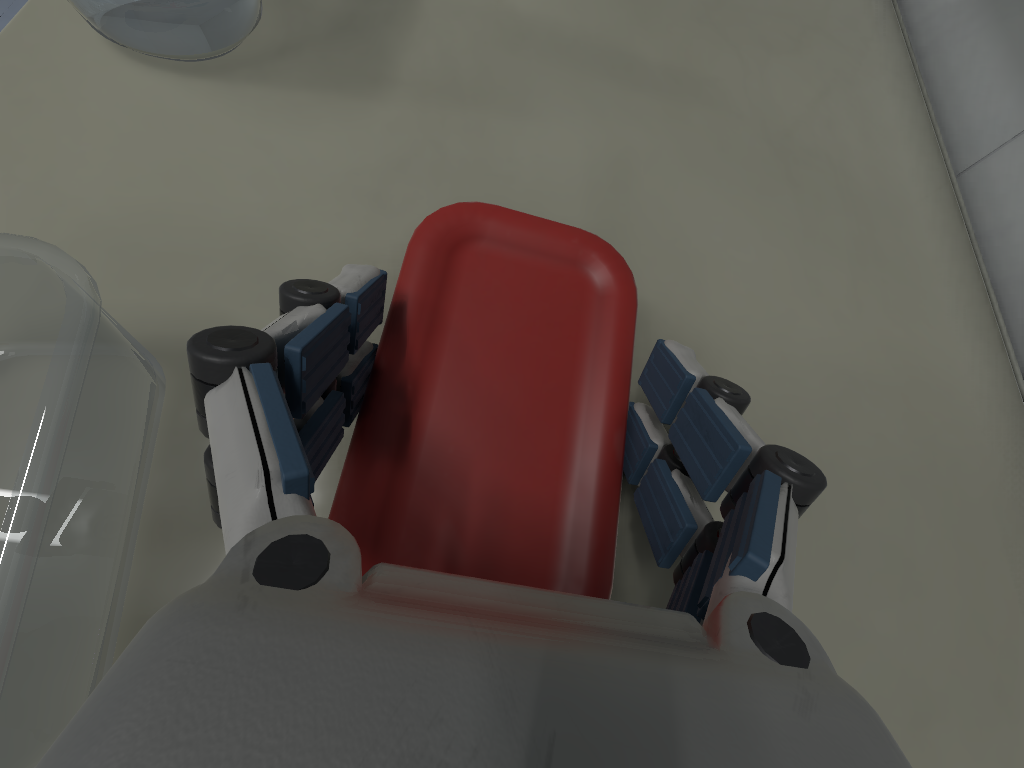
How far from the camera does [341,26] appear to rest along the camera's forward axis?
25.5cm

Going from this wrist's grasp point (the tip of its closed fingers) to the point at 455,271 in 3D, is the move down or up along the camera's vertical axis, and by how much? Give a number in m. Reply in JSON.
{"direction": "up", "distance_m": 0.043}

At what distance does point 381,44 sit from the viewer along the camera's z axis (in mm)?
256

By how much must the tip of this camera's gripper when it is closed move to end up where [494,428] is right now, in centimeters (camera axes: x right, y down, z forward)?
(-0.6, 1.9, 0.4)

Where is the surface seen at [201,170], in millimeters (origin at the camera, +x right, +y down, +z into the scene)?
(-152, -104, 205)

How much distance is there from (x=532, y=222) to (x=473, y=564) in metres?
0.135

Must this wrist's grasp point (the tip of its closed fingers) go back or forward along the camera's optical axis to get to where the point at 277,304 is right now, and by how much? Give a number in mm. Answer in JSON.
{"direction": "forward", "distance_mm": 41}

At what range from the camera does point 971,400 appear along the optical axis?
0.253 metres

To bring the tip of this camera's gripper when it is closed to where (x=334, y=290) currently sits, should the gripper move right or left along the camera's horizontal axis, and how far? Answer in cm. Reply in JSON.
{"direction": "left", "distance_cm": 4.8}

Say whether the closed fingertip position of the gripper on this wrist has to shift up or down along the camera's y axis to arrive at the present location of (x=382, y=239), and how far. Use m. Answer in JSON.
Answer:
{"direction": "up", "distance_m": 0.071}

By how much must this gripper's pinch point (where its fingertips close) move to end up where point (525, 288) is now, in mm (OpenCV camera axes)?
(6, -37, 23)

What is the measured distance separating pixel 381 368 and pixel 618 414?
8.9 centimetres

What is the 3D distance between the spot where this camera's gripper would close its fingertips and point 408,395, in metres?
0.037

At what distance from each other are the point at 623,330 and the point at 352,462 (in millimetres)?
114

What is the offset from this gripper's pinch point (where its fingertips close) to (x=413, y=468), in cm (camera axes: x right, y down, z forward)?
(-3.4, 3.2, -0.5)

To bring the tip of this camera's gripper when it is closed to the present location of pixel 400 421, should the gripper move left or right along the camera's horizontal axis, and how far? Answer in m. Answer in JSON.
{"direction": "left", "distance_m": 0.039}

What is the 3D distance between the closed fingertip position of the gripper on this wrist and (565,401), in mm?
26

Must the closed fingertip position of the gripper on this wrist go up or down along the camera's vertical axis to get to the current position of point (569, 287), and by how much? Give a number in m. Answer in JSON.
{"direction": "up", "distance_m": 0.038}

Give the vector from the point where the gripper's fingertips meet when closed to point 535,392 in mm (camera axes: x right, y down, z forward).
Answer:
(9, 6, 11)

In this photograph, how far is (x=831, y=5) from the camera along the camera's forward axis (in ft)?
1.254
